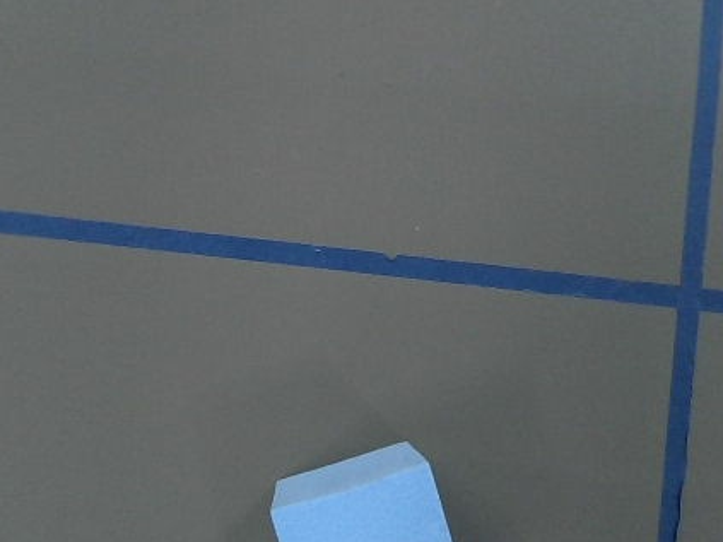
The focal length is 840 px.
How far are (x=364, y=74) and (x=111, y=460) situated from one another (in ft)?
0.657

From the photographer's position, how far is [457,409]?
36.0cm

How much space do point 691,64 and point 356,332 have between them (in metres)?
0.191

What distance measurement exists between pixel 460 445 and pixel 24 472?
18.7 centimetres

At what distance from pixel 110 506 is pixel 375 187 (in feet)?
0.587

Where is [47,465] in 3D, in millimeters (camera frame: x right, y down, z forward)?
(-135, 84, 358)

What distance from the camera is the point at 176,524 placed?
356mm

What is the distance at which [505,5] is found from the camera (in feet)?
1.228

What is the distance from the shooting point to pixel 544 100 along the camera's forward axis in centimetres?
37.1

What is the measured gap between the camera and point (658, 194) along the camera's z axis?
36.7 centimetres

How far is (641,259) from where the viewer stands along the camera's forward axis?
0.365 metres

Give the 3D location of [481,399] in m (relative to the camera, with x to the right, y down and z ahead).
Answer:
(0.052, 0.056, 0.360)

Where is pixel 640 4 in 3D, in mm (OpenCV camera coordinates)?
(124, -119, 375)

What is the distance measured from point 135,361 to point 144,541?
7.7 centimetres

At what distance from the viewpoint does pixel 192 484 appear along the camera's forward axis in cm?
35.8

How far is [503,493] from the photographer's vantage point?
1.171ft

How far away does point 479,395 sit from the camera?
360 millimetres

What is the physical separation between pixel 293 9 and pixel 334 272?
0.385 ft
